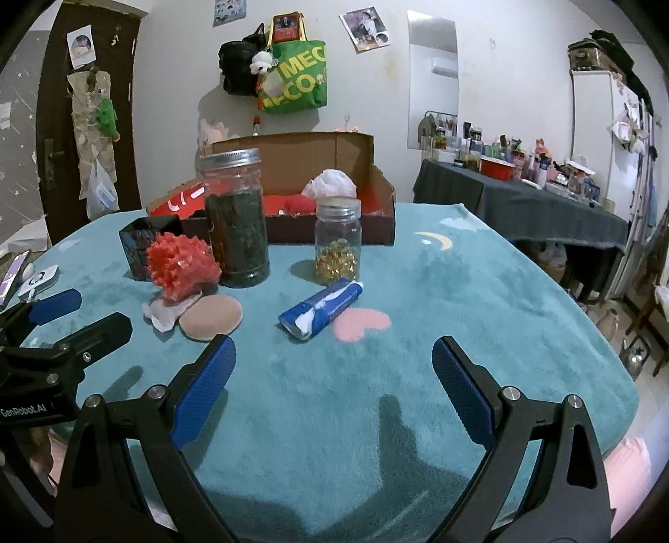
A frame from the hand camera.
### Of the two objects the tall jar at (231,176) and the soft blue-and-white roll at (305,319), which is shorter lengthwise in real life?
soft blue-and-white roll

### In image coordinates, must the tall jar at (231,176) move up or down to reach the soft blue-and-white roll at (305,319)?
down

### To get the tall jar at (231,176) to the horizontal middle of the wrist-camera image, which way does it need to be moved sideways?
right

